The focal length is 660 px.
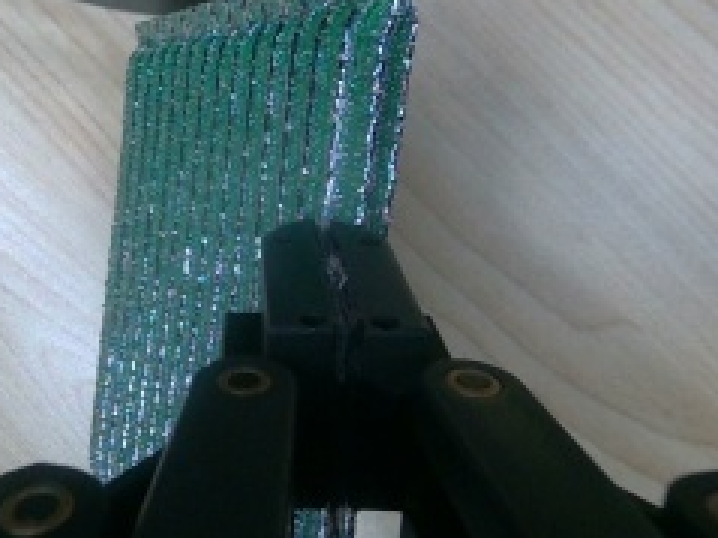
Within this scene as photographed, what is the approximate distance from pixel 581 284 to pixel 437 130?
0.205 ft

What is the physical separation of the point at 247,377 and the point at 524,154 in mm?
148

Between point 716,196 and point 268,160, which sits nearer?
point 268,160

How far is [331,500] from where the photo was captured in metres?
0.082

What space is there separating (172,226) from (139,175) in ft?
0.073

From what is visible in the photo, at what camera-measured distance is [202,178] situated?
6.13 inches

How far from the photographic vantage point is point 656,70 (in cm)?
20.4

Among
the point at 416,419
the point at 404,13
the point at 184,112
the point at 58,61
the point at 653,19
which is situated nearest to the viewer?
the point at 416,419

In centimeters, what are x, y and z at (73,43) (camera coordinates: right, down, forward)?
(-8.5, -6.8, 18.3)

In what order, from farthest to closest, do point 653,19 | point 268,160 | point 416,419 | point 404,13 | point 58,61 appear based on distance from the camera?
point 653,19, point 58,61, point 268,160, point 404,13, point 416,419

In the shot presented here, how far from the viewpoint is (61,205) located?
18.6 cm

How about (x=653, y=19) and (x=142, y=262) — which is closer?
(x=142, y=262)

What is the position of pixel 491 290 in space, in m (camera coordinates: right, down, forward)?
(0.038, 0.006, 0.204)

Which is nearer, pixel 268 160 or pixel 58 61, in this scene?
pixel 268 160

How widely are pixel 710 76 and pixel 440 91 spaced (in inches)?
3.09

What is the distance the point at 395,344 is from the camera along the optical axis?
0.260ft

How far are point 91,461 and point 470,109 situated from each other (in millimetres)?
155

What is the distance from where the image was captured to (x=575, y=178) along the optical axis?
204mm

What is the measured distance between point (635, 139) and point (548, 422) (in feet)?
0.517

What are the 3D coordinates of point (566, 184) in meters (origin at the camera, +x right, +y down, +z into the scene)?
(0.060, -0.025, 0.204)

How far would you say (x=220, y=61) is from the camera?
15.0 cm

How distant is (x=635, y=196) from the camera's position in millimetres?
206

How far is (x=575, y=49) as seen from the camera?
0.201m
